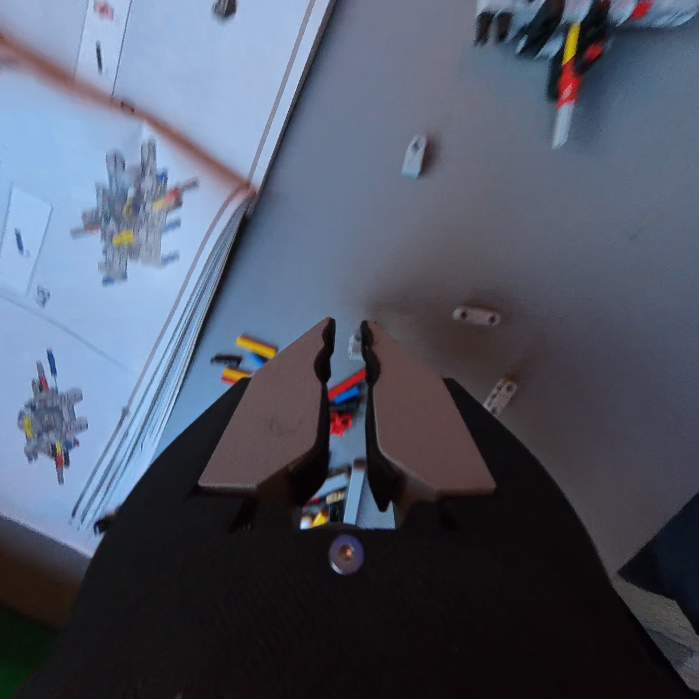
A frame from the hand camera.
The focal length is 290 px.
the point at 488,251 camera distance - 16.0 centimeters
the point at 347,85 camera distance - 14.3 centimeters
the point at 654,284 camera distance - 16.2 centimeters
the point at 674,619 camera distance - 113.6 centimeters
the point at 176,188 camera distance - 14.0 centimeters
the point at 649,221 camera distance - 15.5 centimeters
